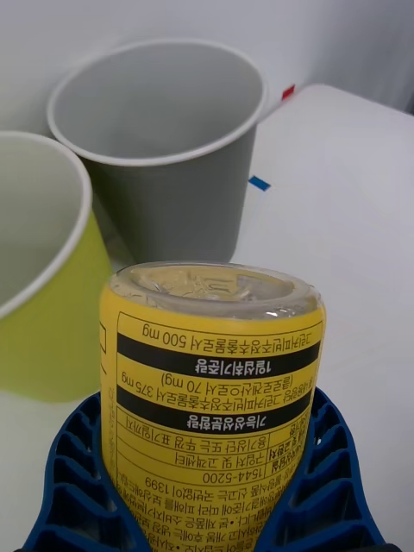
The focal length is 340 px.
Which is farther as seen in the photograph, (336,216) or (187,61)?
(336,216)

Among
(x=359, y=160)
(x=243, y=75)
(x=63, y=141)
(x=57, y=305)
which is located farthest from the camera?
(x=359, y=160)

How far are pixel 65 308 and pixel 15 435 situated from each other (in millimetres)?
236

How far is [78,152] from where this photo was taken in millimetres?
292

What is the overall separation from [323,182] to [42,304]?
19.97 inches

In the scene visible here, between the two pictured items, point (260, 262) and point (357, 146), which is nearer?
point (260, 262)

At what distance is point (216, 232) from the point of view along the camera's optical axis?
1.296 ft

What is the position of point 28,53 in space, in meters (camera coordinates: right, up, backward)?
(-0.164, 0.208, -0.311)

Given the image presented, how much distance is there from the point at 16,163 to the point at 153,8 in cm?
23.3

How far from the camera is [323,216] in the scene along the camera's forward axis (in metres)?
0.54

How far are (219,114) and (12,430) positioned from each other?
1.435ft

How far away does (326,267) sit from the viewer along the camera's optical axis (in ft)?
1.58

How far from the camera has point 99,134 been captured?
0.37 metres

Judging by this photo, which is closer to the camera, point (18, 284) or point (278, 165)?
point (18, 284)

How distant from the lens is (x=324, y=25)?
0.61 meters

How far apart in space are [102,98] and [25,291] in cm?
25.4

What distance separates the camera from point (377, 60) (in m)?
0.81

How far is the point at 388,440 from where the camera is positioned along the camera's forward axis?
35.7 cm

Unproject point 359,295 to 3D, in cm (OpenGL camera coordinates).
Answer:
(20.7, -2.4, -45.6)

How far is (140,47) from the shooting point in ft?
1.22

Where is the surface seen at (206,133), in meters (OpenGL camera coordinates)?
(0.001, 0.180, -0.421)

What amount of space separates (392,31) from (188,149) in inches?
27.26

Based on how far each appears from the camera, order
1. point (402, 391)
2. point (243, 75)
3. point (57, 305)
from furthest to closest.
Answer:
point (402, 391) → point (243, 75) → point (57, 305)
